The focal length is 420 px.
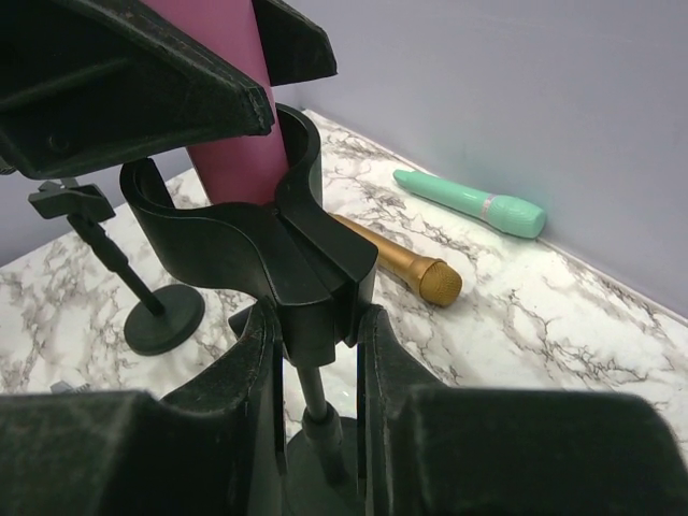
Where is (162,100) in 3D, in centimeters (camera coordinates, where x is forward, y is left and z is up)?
(10.8, 4.8, 4.1)

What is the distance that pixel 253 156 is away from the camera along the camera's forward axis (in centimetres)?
13.8

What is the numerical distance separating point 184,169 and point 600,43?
0.771 m

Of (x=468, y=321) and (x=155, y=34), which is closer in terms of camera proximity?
(x=155, y=34)

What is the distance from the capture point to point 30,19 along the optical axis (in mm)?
107

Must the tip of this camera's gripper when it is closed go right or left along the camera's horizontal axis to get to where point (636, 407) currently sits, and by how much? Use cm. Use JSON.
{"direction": "right", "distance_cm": 3.0}

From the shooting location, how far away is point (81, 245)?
75.3 centimetres

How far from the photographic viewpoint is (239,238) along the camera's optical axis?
5.13 inches

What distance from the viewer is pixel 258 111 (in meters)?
0.105

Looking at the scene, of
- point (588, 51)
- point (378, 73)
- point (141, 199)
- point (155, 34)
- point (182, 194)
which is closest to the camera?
point (155, 34)

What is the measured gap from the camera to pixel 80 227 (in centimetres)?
44.1

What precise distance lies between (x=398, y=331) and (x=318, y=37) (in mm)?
380

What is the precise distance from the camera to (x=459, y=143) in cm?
57.2

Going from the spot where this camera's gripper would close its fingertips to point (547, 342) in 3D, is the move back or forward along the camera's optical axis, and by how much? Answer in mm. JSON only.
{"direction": "forward", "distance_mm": 274}

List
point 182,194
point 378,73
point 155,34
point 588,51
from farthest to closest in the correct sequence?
1. point 182,194
2. point 378,73
3. point 588,51
4. point 155,34

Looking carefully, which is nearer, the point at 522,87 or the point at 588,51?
the point at 588,51

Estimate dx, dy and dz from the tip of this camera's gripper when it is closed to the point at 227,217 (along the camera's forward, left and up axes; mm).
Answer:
(-17, 31, 33)

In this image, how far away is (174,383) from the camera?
1.617 ft

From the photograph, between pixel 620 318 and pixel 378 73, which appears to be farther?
pixel 378 73

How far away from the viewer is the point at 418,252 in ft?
1.807

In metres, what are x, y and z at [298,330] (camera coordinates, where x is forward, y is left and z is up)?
(0.118, 0.014, -0.020)

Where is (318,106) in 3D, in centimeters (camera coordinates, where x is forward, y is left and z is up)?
(89.4, 6.0, 32.5)

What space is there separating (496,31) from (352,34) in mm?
289

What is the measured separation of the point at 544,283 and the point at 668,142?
0.600 ft

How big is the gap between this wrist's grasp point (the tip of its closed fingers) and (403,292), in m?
0.369

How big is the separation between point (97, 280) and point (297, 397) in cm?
71.6

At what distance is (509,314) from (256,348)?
16.09 inches
